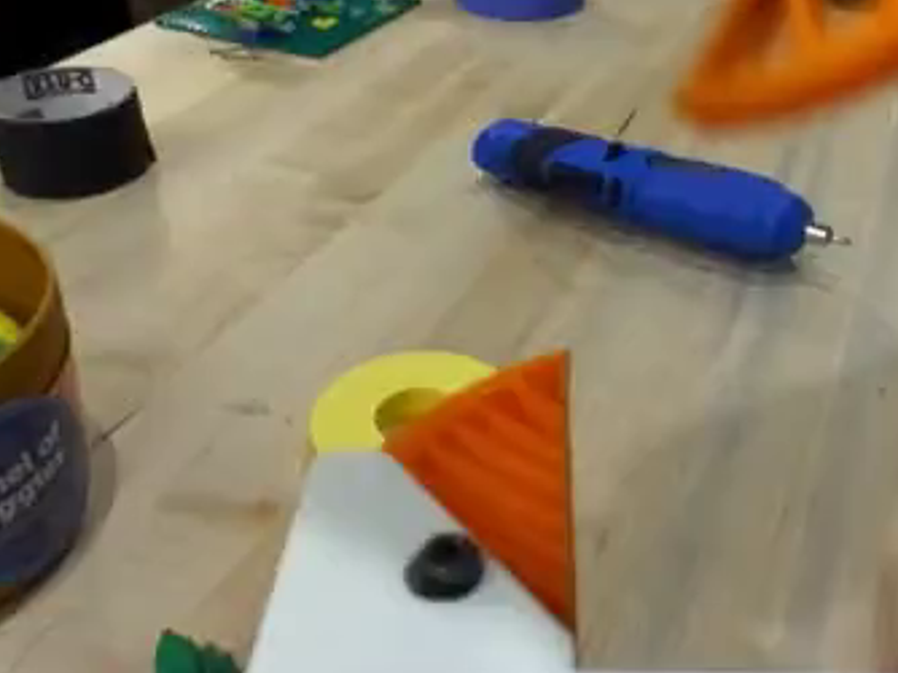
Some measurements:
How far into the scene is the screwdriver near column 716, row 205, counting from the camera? 52.6cm.
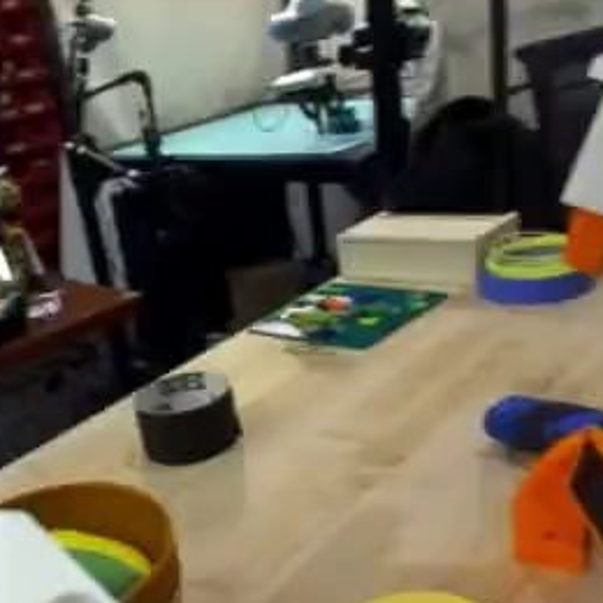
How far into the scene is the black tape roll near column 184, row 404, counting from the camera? 69.9cm.
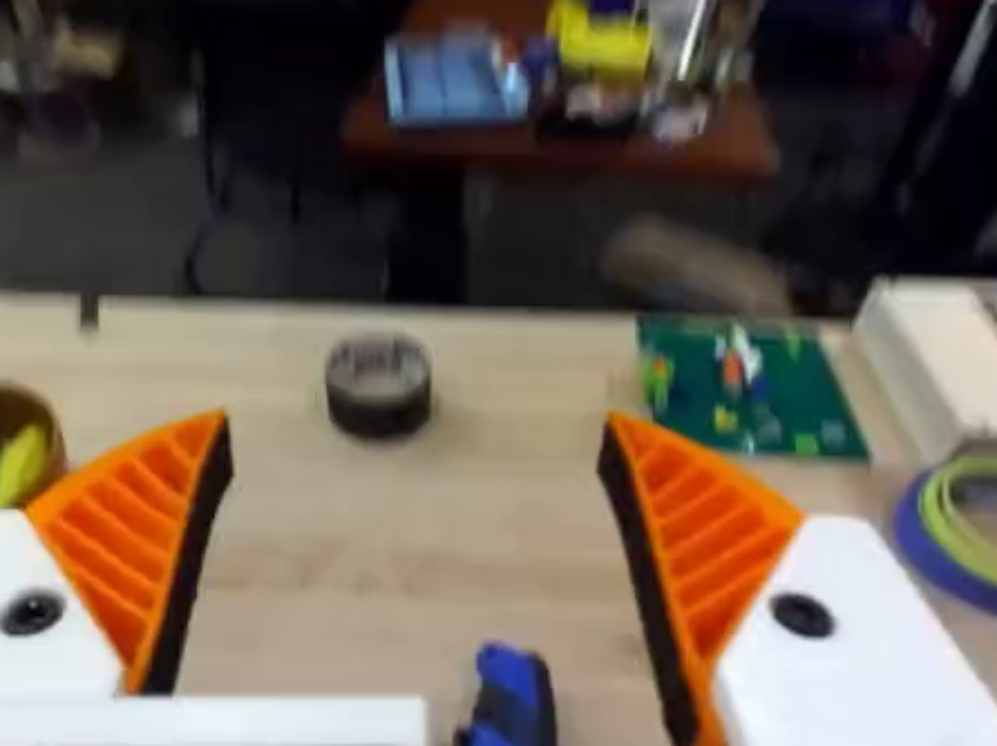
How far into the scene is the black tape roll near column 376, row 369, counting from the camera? 65.7cm.
